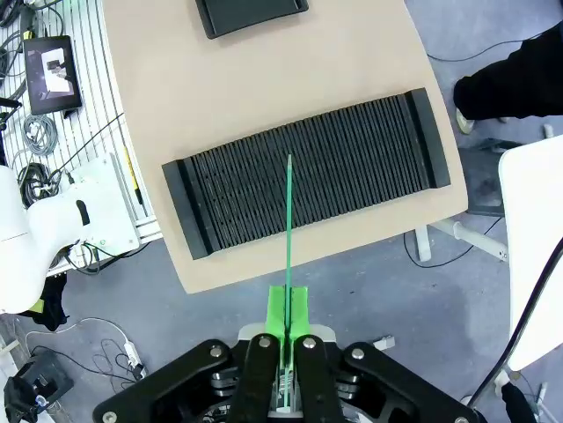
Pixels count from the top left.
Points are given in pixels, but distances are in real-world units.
dist the spot at (161, 255) to the spot at (390, 330)? -> 1.30 meters.
From where the camera is, is the spot at (76, 350) the more distant one compared to the spot at (500, 166)? Answer yes or no. -> Yes.
What is the distance between the spot at (25, 345) and the spot at (500, 166), measured point to point? -> 3.06 meters.
